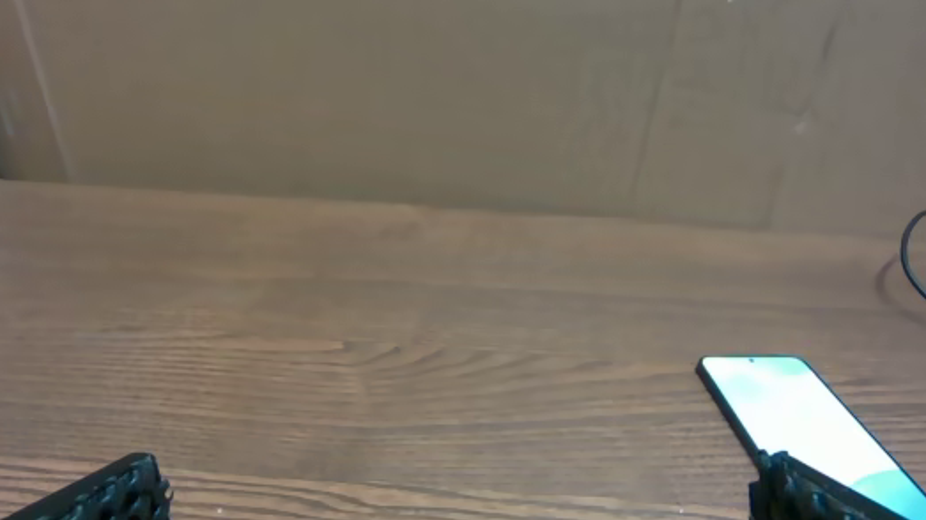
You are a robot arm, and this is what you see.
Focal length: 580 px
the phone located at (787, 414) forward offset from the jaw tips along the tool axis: 20.6 cm
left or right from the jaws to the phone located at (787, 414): right
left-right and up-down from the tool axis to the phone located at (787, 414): right 20.8 cm, down 15.1 cm
